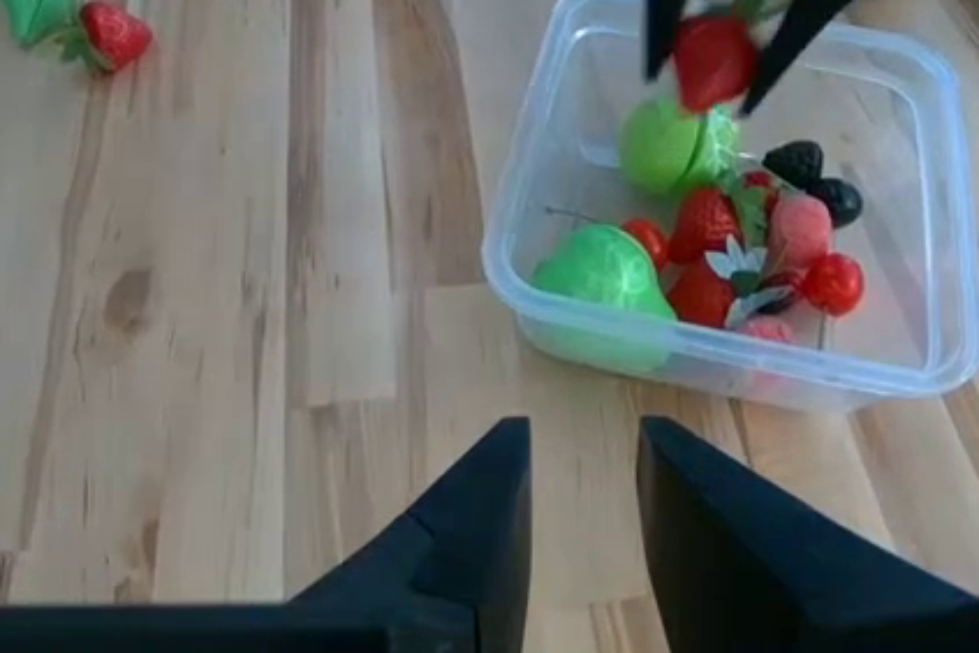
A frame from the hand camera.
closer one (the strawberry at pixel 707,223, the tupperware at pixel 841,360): tupperware
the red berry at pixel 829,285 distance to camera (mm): 310
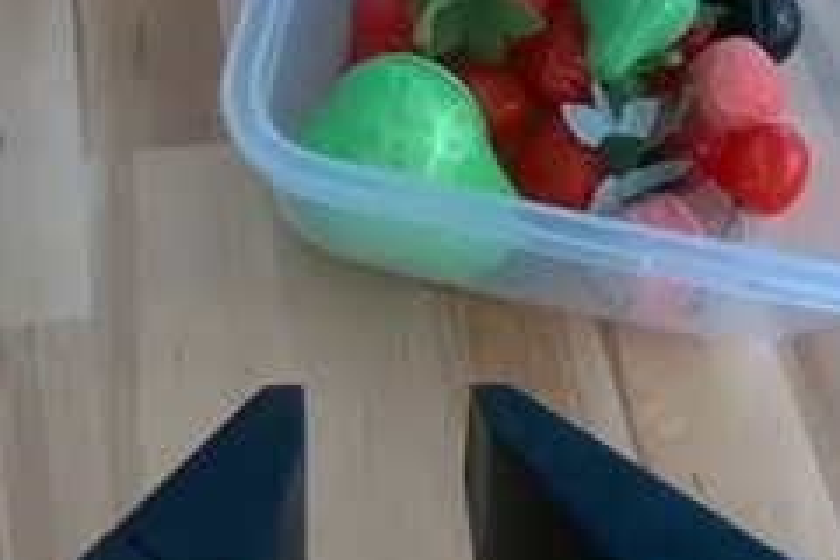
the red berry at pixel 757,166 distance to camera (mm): 305
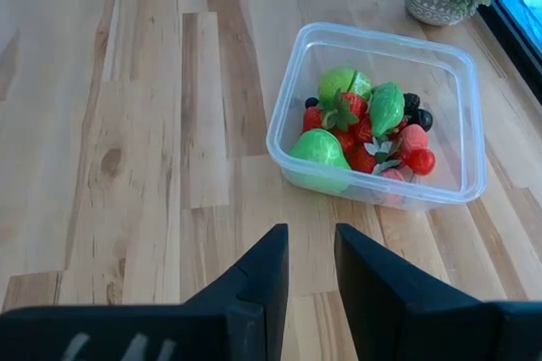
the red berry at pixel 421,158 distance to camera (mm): 304
